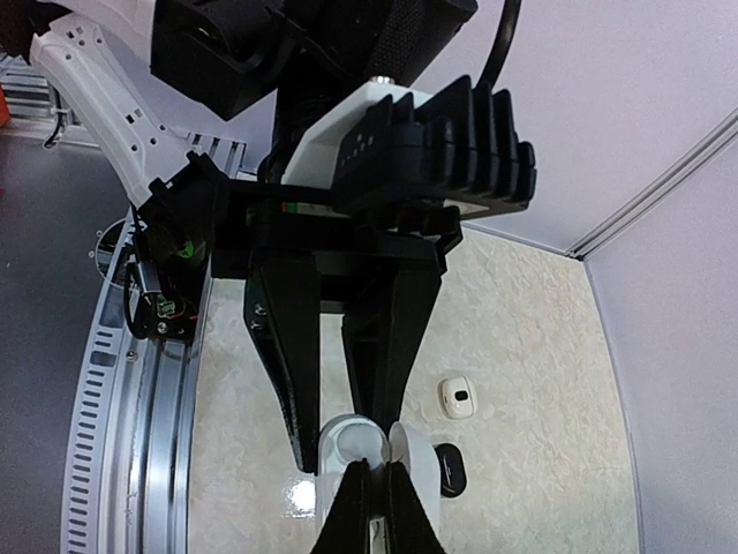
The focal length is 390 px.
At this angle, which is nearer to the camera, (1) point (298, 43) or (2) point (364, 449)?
(2) point (364, 449)

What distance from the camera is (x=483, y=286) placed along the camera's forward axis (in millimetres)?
604

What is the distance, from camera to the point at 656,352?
592mm

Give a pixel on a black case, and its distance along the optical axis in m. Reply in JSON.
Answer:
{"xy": [452, 470], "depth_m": 0.411}

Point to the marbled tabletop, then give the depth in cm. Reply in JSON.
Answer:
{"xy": [518, 381], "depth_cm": 53.8}

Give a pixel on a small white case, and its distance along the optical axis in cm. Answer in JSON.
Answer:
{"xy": [460, 397], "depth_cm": 46.2}

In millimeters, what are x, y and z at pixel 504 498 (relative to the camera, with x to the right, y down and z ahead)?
(174, 290, 436)

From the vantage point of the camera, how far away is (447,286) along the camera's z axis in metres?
0.57

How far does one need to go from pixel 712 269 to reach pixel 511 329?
0.40 meters

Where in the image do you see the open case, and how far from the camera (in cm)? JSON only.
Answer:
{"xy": [351, 439], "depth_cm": 12.2}

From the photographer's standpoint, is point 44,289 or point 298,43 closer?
point 298,43

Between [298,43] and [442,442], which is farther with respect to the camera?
[442,442]

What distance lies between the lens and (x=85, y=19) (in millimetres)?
226

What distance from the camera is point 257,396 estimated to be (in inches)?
15.44

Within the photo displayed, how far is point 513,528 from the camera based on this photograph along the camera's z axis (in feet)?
1.37

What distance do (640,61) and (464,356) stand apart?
500mm

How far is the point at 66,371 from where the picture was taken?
12.35 inches

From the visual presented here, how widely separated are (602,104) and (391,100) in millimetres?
579

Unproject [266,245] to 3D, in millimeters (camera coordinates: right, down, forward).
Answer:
(-34, -10, 127)

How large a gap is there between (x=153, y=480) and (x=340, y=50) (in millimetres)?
387

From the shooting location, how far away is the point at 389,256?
0.14 m
